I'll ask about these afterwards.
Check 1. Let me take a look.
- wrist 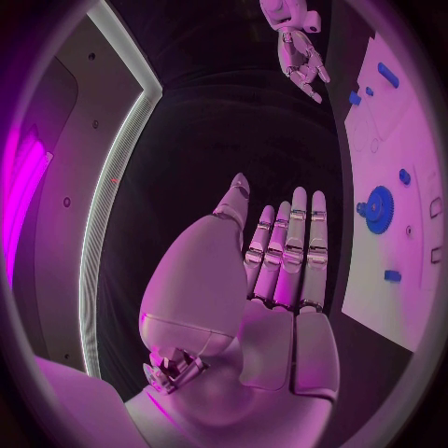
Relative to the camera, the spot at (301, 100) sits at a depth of 653 millimetres.
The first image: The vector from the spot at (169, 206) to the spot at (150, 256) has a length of 272 millimetres.
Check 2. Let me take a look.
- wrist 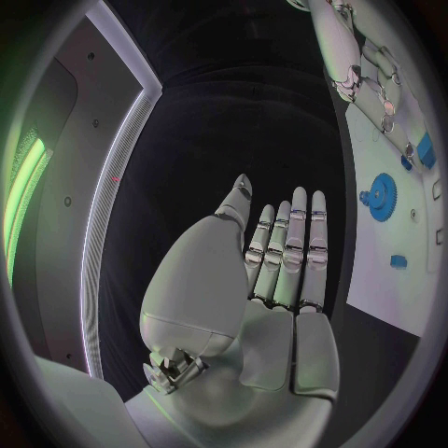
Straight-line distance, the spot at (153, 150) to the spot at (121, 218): 513 millimetres.
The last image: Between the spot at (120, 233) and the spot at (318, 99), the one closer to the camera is the spot at (318, 99).
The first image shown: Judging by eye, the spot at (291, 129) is 635 millimetres from the camera.
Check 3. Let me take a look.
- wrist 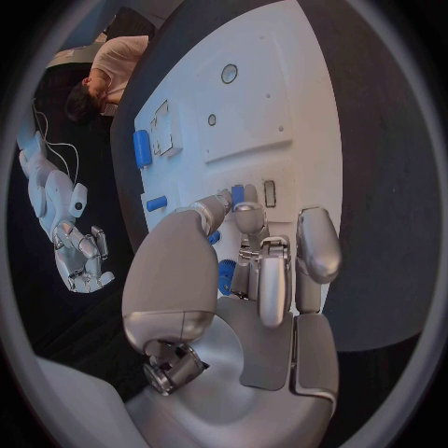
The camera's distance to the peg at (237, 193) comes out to 150 millimetres.
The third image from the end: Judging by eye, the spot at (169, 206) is 733 millimetres from the camera.
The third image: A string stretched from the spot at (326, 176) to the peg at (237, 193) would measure 100 millimetres.
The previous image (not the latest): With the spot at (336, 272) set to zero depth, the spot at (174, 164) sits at 374 millimetres.
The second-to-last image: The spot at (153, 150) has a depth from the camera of 879 millimetres.
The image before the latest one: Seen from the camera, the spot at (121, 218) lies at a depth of 842 millimetres.
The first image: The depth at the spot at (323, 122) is 584 millimetres.
